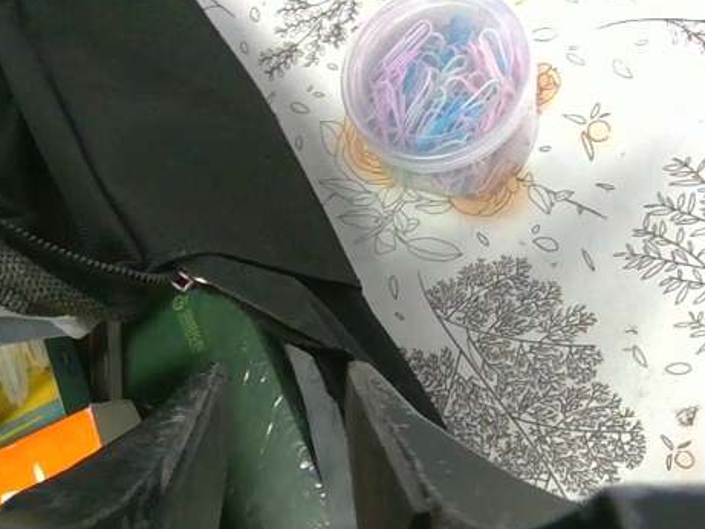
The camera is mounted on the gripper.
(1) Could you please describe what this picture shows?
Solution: A dark gripper is over an open black zippered bag holding a shiny green package and other items, beside a clear tub of pastel paper clips on a white surface printed with plants and flowers.
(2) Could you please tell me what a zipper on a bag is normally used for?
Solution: Opening and closing the bag.
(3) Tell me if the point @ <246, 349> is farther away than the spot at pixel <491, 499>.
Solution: yep
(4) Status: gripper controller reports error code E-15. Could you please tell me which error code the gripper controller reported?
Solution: E-15.
